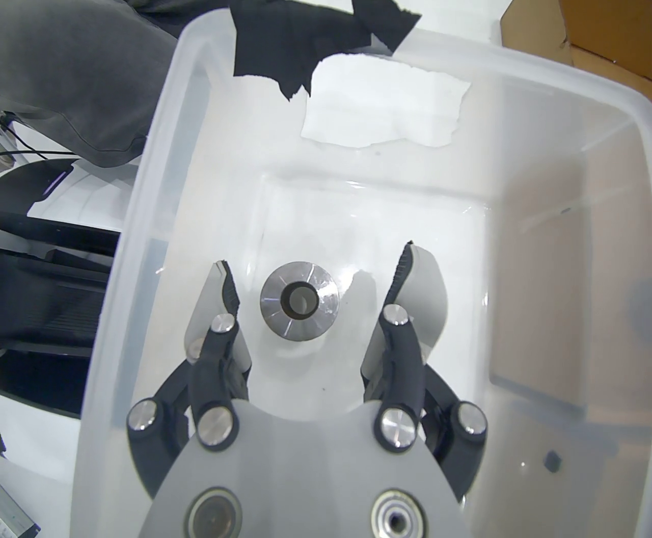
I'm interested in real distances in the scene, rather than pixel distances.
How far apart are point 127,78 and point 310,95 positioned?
0.992 ft

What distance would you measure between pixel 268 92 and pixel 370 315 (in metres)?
0.141

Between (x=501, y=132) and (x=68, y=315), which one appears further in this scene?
(x=68, y=315)

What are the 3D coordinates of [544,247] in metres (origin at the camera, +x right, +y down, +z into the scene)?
(0.129, -0.008, 0.129)

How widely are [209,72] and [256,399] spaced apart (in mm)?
179

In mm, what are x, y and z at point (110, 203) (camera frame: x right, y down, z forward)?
(-364, -103, 417)

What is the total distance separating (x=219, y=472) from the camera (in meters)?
0.050

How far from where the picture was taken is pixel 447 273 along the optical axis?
0.553 ft

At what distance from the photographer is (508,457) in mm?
127

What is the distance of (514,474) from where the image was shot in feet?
0.395

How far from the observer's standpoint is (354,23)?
3.21 inches

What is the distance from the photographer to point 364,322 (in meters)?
0.164

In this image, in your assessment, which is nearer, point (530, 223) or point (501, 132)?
point (501, 132)

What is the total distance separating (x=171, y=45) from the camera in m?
0.280

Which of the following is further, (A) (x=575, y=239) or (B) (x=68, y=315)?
(B) (x=68, y=315)

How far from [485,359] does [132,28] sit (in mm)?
482

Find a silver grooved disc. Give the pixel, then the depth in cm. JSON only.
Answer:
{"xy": [300, 300], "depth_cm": 11.9}

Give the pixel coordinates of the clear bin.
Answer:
(510, 66)

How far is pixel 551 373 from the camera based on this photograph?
4.43 inches
